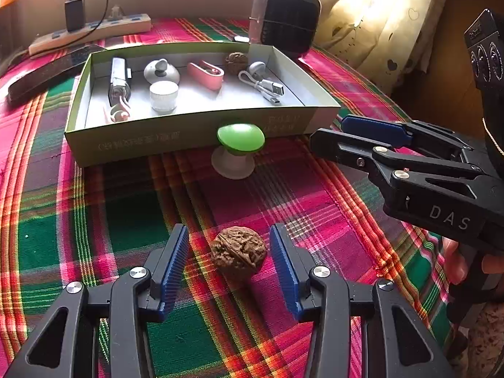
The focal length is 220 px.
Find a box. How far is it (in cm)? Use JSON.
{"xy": [156, 140], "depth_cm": 14.8}
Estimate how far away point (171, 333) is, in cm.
9.2
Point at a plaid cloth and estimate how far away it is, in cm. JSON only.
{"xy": [47, 216], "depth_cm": 11.4}
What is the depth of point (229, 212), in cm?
14.5
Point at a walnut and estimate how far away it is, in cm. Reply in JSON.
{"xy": [238, 252], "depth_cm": 10.5}
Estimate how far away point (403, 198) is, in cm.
7.0
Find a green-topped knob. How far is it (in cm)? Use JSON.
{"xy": [239, 147], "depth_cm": 14.0}
